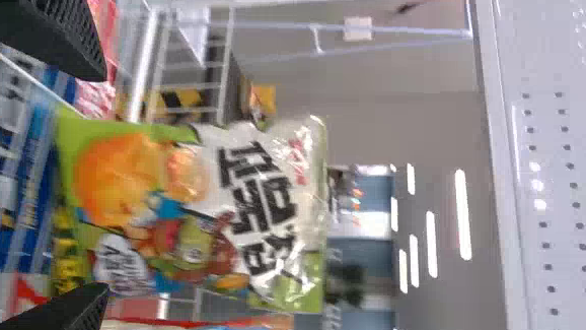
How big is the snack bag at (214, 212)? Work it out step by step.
True span ~ 19.8 cm
Endpoints: (65, 209), (325, 215)
Span in the image = sqrt((325 - 65)**2 + (215 - 209)**2) = 260 px
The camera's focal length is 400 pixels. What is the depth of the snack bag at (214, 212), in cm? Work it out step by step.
Distance from the camera = focal length * true span / span in the image = 400 * 19.8 / 260 = 30.5 cm
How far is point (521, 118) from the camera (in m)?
0.331
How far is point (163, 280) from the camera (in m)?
0.286
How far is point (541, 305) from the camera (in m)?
0.288
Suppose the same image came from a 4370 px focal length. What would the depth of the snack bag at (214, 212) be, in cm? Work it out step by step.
Distance from the camera = focal length * true span / span in the image = 4370 * 19.8 / 260 = 332.8 cm
